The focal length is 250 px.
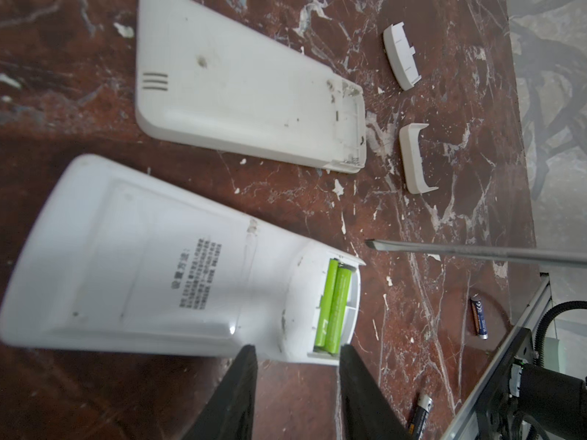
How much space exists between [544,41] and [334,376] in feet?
2.218

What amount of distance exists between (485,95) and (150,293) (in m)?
0.461

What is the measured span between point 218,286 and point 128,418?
54 millimetres

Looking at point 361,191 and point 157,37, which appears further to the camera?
point 361,191

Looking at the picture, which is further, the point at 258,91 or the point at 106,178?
the point at 258,91

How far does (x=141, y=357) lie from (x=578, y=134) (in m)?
0.700

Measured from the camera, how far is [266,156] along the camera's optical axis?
127mm

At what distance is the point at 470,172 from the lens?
0.296m

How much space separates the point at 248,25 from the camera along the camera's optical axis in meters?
0.132

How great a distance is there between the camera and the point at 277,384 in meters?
0.129

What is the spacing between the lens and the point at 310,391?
0.460ft

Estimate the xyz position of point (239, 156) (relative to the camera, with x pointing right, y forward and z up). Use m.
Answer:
(-0.027, 0.125, 0.030)

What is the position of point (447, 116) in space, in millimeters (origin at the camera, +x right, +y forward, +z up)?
(170, 269, 107)

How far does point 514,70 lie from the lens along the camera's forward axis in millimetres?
451

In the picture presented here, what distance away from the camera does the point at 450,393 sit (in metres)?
0.232

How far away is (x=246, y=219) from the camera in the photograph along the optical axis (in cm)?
10.8

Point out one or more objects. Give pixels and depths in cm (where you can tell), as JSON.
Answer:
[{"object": "screwdriver", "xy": [500, 257]}, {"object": "green batteries", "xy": [336, 308], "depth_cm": 13.6}, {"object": "remote", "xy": [138, 267], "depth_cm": 8.4}]
